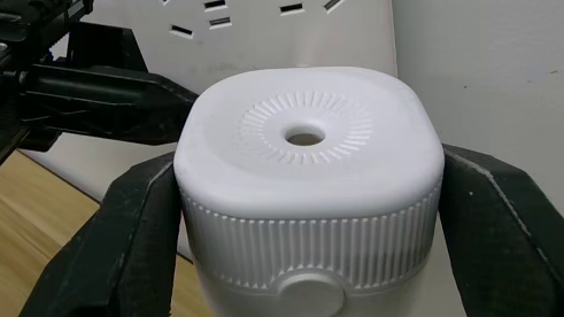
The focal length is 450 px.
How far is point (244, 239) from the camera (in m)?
0.081
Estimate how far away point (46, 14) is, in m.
0.162
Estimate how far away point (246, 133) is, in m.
0.098
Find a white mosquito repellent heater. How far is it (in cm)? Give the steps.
Location: (310, 193)
Edges: (184, 204), (437, 204)
Span in pixels = 437 - 184 = 253 px
Real span ~ 4.8 cm
Depth = focal length * real span / span in pixels = 450 * 4.8 / 253 = 8.5 cm
